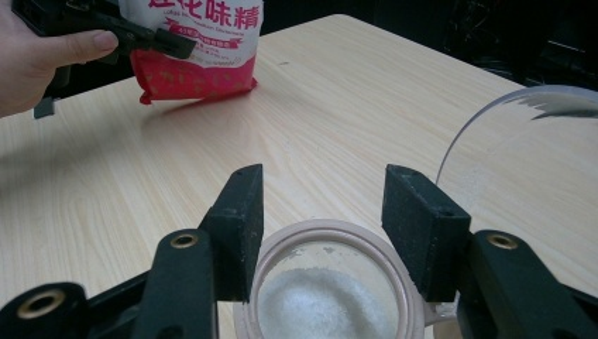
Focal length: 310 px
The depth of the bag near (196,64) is 13.3 inches.
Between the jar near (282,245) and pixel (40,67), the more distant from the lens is pixel (40,67).
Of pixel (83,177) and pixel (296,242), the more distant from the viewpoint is pixel (83,177).
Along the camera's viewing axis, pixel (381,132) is 13.8 inches out.
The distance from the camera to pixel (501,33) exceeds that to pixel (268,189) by 51.9 inches.
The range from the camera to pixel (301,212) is 10.8 inches.
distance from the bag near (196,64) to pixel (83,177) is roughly 6.5 inches
